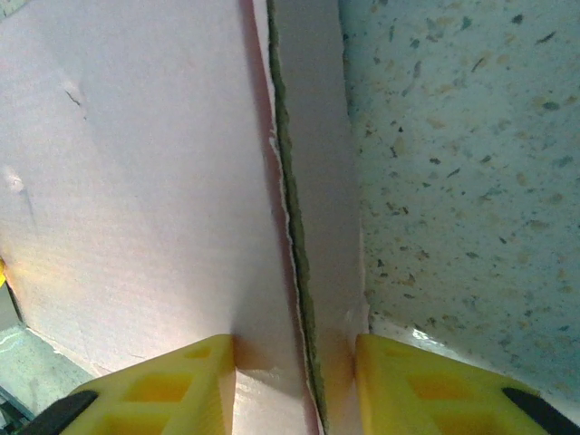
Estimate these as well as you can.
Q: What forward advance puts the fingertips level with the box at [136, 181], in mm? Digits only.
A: 29
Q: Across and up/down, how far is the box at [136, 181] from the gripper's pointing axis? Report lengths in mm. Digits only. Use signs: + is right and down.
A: -47, -37
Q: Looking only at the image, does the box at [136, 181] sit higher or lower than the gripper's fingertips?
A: higher
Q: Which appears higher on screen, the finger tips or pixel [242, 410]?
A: the finger tips
